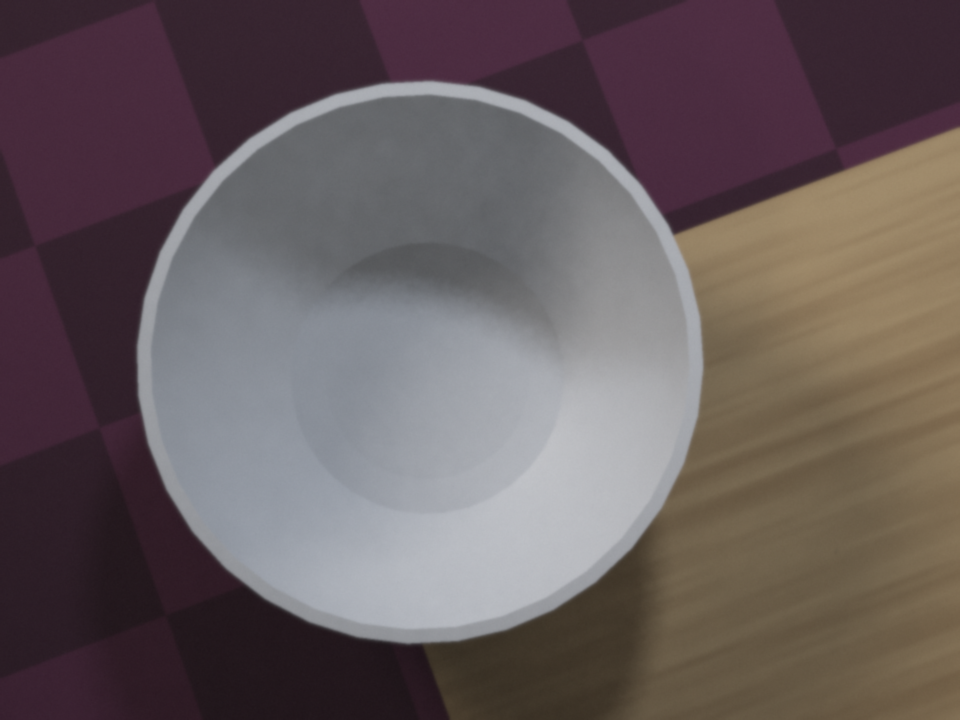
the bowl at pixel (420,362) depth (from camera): 0.418 m
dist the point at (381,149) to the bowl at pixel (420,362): 0.052 m
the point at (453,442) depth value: 0.416 m
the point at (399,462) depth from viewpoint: 0.416 m
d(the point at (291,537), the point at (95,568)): 0.055 m
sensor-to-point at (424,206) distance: 0.416 m
